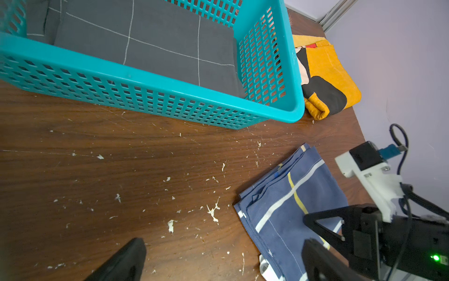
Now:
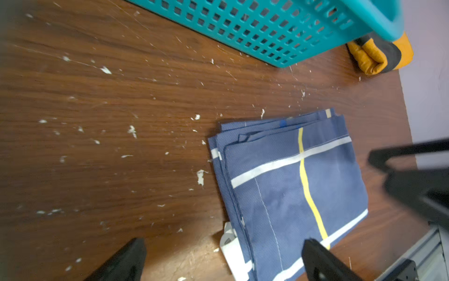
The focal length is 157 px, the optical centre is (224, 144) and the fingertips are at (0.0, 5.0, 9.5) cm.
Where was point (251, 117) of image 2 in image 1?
[214, 172]
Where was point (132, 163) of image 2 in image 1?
[117, 222]
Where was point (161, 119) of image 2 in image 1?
[139, 185]
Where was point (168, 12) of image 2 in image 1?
[144, 109]
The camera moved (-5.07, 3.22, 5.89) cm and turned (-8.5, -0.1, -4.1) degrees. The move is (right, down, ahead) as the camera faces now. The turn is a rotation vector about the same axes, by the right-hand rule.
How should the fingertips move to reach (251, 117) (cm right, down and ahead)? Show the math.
In image 1: (214, 172)
Lens distortion: small
Corrected for the turn = (214, 172) rotated by (8.5, 0.1, 4.1) degrees = (213, 148)
Shift in x = 213 - 251 = -38 px
Pixels from centre = 213 - 224 = -11 px
Depth = (focal length * move right - pixels from centre * move ahead) / shift = (157 * (-5.07) - (-11) * 5.89) / (-38) = (-795.99 - (-64.79)) / (-38) = -731.2 / (-38) = 19.2 cm
Right of the camera ~ 3.3 cm
Down from the camera ~ -3.1 cm
Offset = (right, down, depth) - fingertips = (3.3, -3.1, 19.2) - (0.0, 5.0, 9.5) = (3.3, -8.1, 9.7) cm
Would the fingertips close on that exact spot? no
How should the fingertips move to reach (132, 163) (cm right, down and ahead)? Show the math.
In image 1: (117, 222)
Lens distortion: small, but non-square pixels can throw off triangulation
Depth by eye ~ 12.9 cm
Right of the camera ~ -7.5 cm
Down from the camera ~ 1.4 cm
Offset = (right, down, depth) - fingertips = (-7.5, 1.4, 12.9) - (0.0, 5.0, 9.5) = (-7.5, -3.6, 3.4) cm
Would the fingertips close on that exact spot? no
